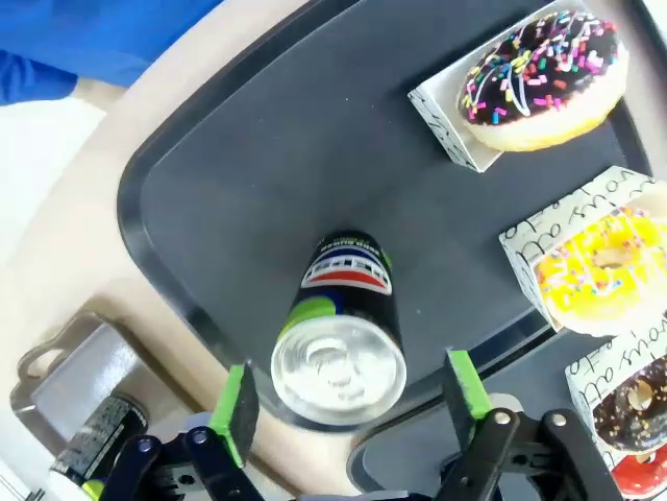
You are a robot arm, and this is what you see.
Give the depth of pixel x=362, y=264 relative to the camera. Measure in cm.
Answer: 18.4
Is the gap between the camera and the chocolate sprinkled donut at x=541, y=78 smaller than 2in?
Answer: No.
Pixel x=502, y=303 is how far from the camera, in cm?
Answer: 25.2
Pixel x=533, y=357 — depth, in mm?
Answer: 269
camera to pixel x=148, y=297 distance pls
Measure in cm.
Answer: 26.3
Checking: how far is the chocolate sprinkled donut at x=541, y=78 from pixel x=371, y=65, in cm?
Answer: 10.9
